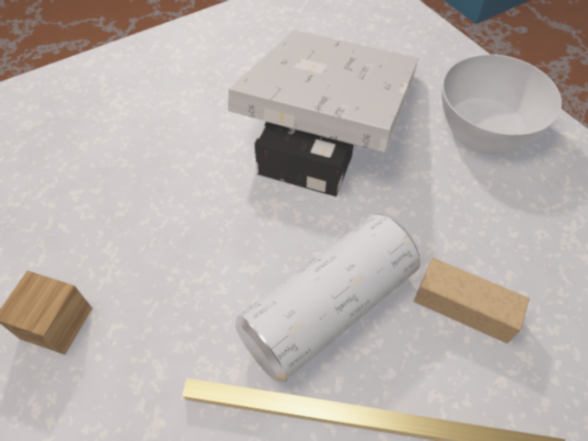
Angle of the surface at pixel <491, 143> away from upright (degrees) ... 21 degrees
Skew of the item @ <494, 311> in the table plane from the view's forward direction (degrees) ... 63 degrees
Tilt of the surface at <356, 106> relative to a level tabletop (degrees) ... 18 degrees
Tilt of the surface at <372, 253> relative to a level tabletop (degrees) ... 9 degrees
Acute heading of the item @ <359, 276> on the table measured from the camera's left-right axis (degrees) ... 40 degrees
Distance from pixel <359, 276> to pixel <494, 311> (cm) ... 9.9 cm
